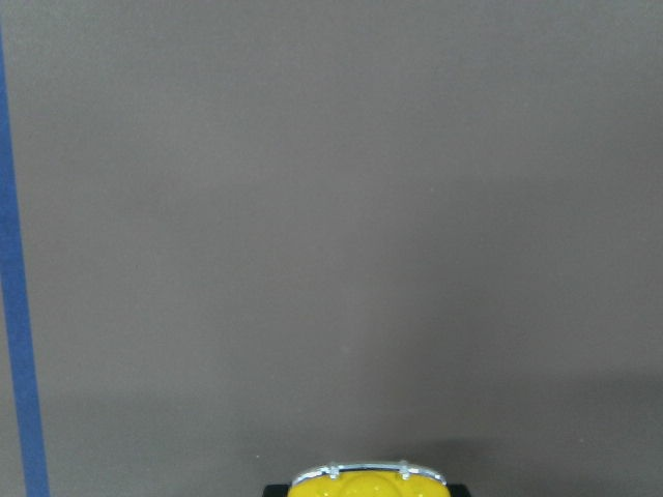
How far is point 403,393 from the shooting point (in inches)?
8.56

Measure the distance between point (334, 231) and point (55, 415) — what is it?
14.6cm

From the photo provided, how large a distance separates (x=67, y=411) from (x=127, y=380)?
0.03 m

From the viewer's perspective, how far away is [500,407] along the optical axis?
0.22 metres

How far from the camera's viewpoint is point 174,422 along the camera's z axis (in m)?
0.21

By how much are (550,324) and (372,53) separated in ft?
0.46

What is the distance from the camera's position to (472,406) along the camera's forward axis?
220 millimetres

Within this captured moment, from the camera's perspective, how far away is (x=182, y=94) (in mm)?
189

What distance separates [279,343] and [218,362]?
28 mm

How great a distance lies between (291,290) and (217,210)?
46 millimetres

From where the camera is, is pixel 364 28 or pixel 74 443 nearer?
pixel 364 28

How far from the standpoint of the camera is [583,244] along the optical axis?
0.689 ft

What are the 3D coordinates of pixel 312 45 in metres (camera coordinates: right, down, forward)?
(-0.008, -0.081, 0.189)

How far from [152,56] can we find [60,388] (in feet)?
0.48

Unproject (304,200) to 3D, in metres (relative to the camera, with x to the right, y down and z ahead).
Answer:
(-0.011, -0.021, 0.200)

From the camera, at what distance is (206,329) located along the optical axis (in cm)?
20.7

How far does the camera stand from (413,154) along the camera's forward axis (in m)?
0.20

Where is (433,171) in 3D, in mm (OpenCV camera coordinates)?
(43, -33, 201)

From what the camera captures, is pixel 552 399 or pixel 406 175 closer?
pixel 406 175

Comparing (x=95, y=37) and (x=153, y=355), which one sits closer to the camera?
(x=95, y=37)

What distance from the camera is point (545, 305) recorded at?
214 millimetres
